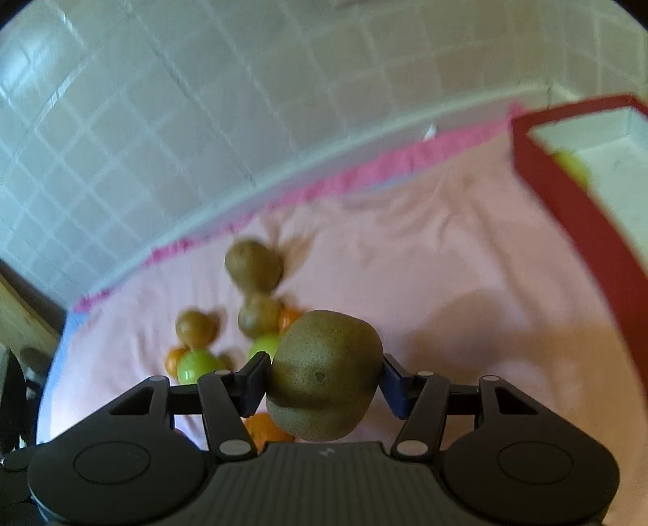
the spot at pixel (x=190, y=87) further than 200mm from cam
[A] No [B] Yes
B
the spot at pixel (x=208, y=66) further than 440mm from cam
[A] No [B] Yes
A
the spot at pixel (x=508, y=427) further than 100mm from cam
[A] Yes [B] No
B
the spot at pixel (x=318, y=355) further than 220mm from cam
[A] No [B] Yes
A
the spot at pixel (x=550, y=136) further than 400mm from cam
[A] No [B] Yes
A
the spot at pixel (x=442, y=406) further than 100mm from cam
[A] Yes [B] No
B
